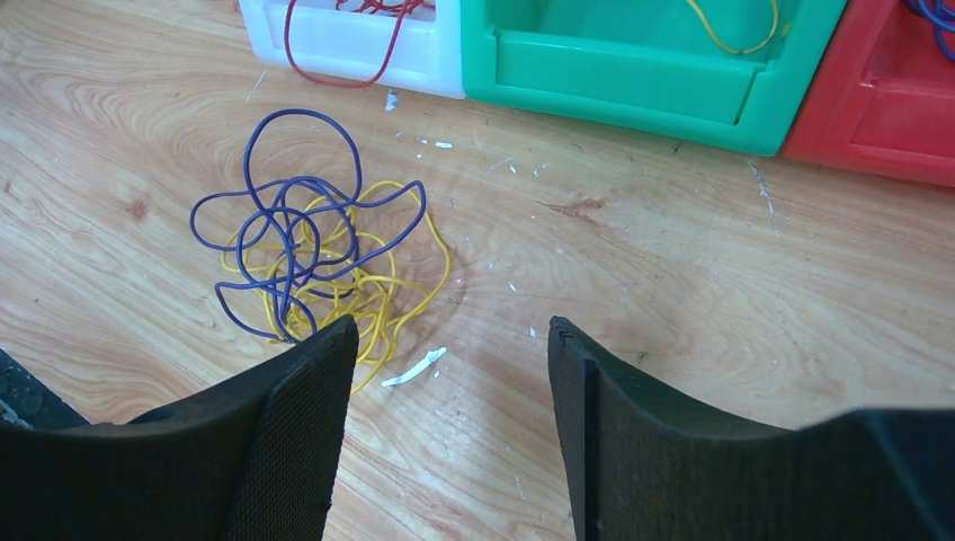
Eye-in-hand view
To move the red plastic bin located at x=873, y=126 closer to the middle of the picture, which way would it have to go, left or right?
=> Left
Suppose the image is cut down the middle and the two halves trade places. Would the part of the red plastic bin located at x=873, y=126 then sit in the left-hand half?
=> Yes
